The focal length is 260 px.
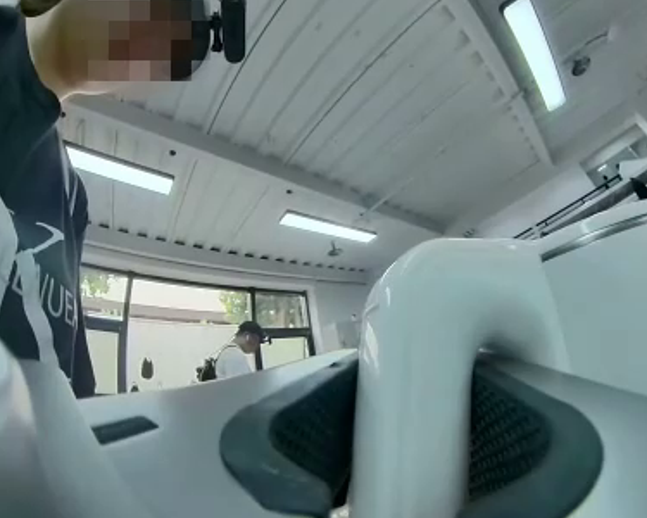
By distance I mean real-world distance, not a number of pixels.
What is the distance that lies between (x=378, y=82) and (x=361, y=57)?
0.820 feet

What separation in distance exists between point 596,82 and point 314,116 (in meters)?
3.03

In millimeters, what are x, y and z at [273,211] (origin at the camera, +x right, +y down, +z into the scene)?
(-608, -553, 3193)

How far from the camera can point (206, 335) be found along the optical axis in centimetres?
383.5

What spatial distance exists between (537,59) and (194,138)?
2.70 metres

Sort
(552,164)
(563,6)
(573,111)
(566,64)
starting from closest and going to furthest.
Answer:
(563,6)
(566,64)
(573,111)
(552,164)

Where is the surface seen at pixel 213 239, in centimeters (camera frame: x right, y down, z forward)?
(-148.7, -23.9, 360.2)

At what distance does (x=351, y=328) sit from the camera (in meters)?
4.09

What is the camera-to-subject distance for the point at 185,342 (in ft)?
12.04

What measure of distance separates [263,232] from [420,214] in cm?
219.9

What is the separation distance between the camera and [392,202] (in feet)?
10.57

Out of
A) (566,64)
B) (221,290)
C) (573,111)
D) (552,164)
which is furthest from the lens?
(221,290)

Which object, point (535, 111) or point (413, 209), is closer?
point (535, 111)

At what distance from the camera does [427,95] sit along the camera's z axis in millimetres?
1805

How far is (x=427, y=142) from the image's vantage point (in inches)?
90.40

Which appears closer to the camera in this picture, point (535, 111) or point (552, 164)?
point (535, 111)

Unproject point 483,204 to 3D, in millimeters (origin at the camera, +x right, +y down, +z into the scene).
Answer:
(2337, -780, 3289)

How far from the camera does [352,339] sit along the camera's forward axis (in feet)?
13.18

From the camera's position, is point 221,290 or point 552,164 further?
point 221,290

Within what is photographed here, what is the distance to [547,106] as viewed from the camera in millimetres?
1389

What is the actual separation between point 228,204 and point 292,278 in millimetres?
1960

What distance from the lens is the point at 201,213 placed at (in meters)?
3.07

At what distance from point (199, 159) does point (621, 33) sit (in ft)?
14.00
